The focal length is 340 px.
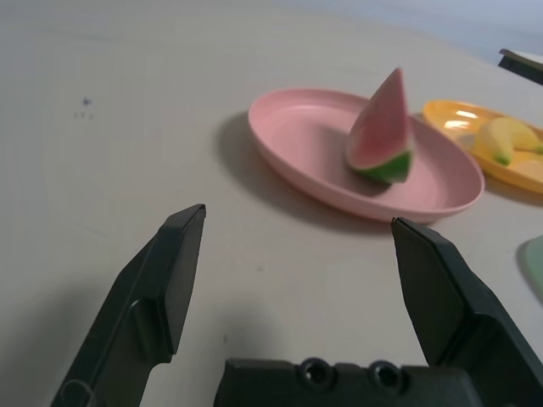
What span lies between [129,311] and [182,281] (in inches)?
0.91

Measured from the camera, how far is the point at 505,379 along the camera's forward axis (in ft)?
0.235

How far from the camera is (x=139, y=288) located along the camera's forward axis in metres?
0.080

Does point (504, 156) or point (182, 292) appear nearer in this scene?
point (182, 292)

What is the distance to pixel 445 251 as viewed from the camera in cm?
9.5

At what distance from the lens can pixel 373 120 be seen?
249 millimetres

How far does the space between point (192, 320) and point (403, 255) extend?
0.307ft

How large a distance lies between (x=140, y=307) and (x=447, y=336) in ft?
0.250

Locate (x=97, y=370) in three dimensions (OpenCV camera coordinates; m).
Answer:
(-0.033, 0.031, 0.062)

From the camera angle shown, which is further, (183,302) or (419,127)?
(419,127)

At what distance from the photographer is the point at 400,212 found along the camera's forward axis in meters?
0.202

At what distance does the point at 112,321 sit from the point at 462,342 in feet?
0.268

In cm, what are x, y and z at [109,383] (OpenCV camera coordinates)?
(-3.2, 3.5, 6.5)

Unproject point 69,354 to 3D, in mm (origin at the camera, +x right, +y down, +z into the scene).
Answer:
(-77, 57, 126)

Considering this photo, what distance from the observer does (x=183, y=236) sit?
98mm

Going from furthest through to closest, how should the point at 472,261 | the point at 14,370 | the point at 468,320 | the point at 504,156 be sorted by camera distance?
the point at 504,156
the point at 472,261
the point at 14,370
the point at 468,320

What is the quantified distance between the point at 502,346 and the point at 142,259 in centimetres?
8.8

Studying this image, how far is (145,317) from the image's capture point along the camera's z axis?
0.080 meters

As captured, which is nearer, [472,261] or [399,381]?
[399,381]

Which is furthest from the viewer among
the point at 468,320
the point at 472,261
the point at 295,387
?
the point at 472,261

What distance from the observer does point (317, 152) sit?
0.280 m

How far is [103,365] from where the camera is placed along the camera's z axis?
0.207 feet

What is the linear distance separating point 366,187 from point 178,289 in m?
0.195
